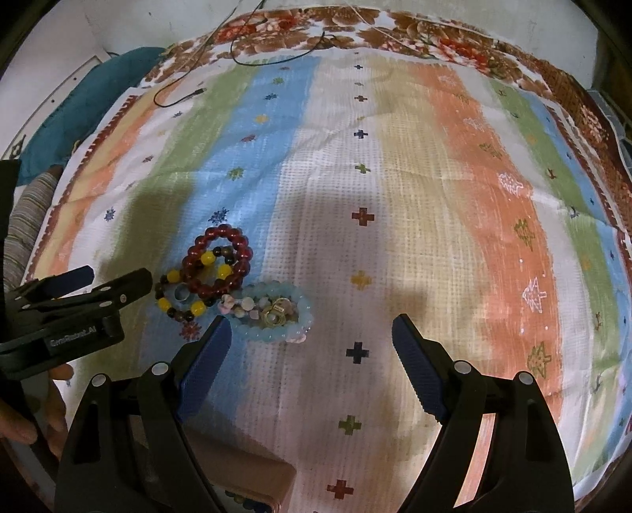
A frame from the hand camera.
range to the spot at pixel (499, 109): 0.296 m
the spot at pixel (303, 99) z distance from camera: 0.308 m
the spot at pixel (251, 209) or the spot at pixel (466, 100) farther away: the spot at pixel (466, 100)
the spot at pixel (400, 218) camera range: 0.207 m
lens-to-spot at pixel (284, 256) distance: 0.204 m
